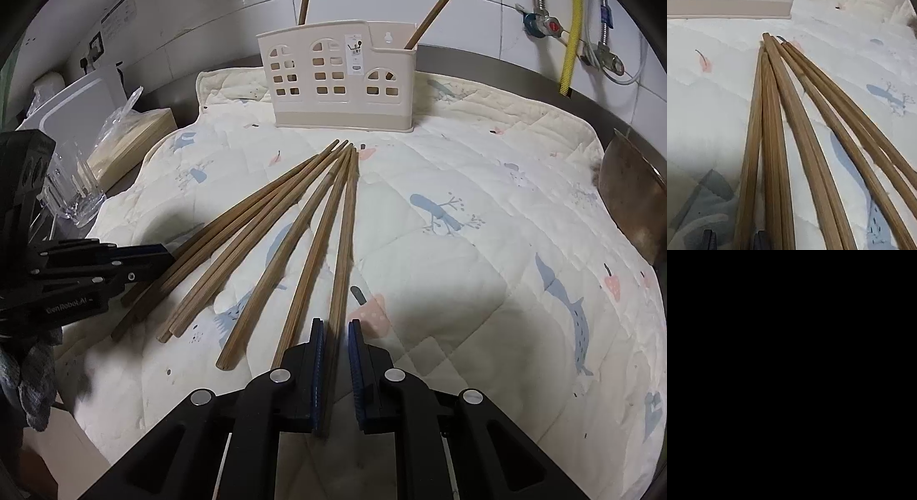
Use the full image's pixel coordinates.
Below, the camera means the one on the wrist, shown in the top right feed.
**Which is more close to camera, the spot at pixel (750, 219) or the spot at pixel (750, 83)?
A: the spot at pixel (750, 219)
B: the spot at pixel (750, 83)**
A

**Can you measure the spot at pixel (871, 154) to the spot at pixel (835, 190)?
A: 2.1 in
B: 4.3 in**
A

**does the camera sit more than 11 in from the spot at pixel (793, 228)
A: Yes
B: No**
B

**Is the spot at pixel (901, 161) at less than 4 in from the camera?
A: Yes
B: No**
B

